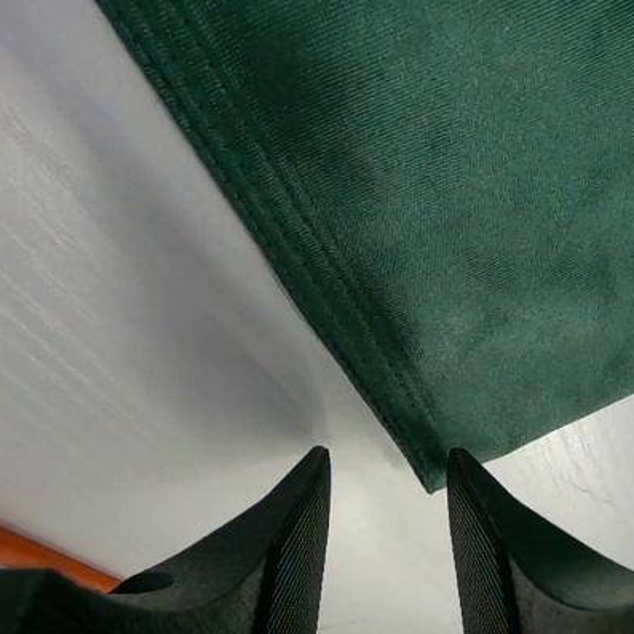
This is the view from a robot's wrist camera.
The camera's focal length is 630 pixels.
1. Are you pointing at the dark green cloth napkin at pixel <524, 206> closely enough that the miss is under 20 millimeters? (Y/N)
N
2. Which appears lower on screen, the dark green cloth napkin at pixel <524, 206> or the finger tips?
The finger tips.
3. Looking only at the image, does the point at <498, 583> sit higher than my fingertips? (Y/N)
N.
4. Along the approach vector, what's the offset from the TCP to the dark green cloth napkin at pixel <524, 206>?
2.8 centimeters forward.
